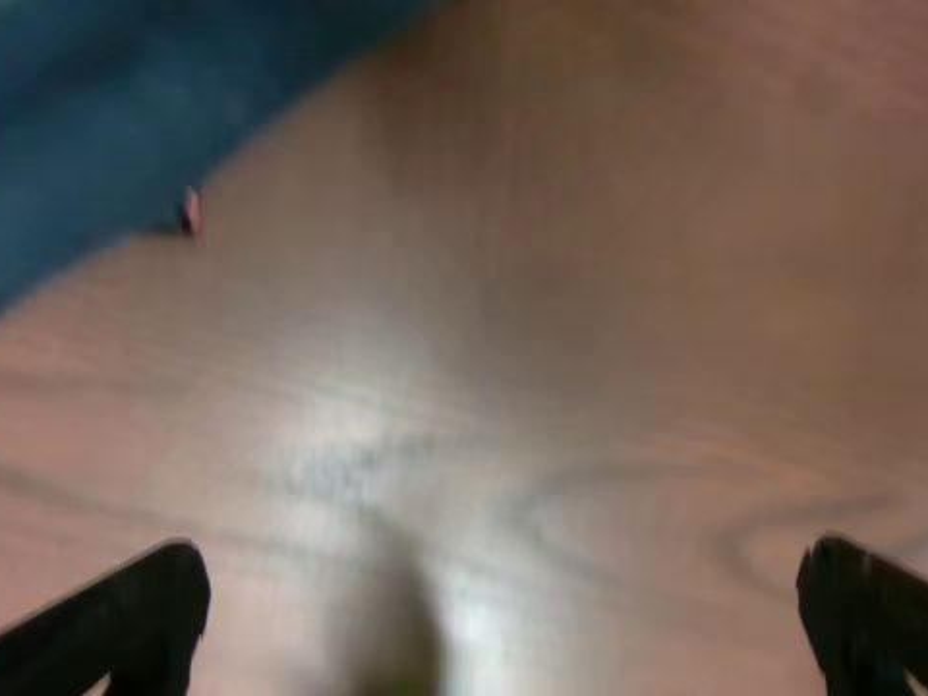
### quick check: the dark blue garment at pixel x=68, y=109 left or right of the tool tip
left

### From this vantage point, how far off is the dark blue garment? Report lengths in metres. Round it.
0.19 metres

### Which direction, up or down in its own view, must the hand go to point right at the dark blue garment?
up

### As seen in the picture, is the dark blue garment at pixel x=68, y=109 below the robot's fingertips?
no

